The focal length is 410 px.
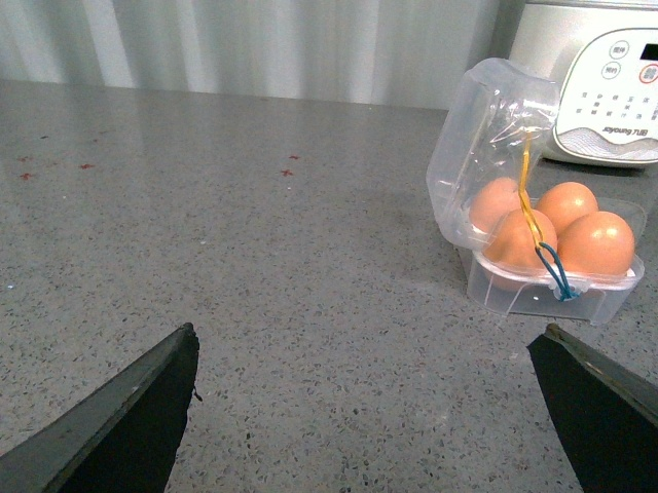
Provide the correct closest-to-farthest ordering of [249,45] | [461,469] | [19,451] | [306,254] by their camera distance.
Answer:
1. [19,451]
2. [461,469]
3. [306,254]
4. [249,45]

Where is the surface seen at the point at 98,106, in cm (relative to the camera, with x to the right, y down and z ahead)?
(-35.5, -22.6, 62.6)

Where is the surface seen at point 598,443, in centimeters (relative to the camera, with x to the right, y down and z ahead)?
(5.3, 3.8, 8.0)

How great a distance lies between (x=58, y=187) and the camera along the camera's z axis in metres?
0.38

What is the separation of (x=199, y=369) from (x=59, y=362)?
73 millimetres

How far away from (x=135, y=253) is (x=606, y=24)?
0.49m

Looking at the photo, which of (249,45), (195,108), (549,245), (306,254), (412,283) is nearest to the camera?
(549,245)

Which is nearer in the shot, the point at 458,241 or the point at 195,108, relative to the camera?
the point at 458,241

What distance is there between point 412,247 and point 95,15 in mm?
700

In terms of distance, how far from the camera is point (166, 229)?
327 mm

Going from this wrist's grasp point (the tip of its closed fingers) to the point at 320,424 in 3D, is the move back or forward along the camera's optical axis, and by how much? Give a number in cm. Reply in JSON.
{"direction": "forward", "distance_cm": 8.7}

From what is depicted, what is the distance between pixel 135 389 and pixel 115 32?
0.81m

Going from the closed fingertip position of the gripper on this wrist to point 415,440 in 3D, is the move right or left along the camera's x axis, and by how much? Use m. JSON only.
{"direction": "right", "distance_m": 0.031}

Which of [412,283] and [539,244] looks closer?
[539,244]

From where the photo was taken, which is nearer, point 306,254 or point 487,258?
point 487,258

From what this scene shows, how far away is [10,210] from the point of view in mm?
341

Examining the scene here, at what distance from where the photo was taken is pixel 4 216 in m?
0.33

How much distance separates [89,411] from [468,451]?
0.537 ft

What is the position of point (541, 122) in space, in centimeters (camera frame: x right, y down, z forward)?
(11.1, -6.8, 21.3)

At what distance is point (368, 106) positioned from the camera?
0.72 m

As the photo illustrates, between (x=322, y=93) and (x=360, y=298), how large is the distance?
0.56m

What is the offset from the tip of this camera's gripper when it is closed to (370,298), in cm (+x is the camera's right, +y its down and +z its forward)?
(1.8, 0.8, 16.5)

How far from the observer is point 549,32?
0.45m

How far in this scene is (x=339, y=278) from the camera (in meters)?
0.28

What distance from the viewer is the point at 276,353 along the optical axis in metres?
0.22

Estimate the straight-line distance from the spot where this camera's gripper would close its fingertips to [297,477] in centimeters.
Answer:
10.0

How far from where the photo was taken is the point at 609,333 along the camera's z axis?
0.25 meters
